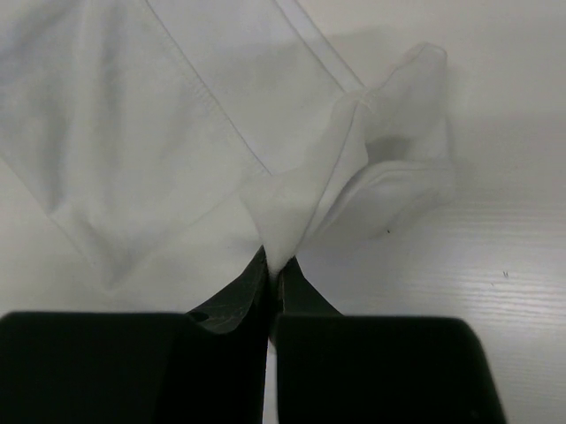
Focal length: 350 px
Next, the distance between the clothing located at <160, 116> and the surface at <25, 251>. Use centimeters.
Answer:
14.0
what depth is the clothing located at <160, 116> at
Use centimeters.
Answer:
21.8
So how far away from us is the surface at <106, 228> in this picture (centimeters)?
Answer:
23.1
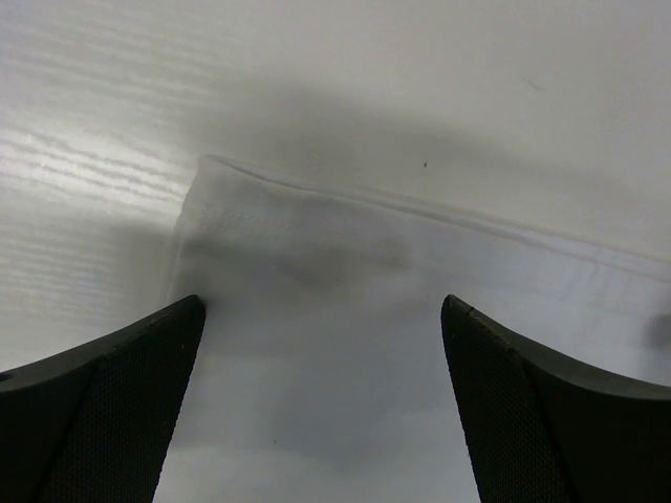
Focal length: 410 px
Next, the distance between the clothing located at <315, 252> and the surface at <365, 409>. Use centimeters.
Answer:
7.3
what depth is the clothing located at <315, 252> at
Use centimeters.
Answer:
16.0
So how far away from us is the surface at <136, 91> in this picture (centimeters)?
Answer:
13.5
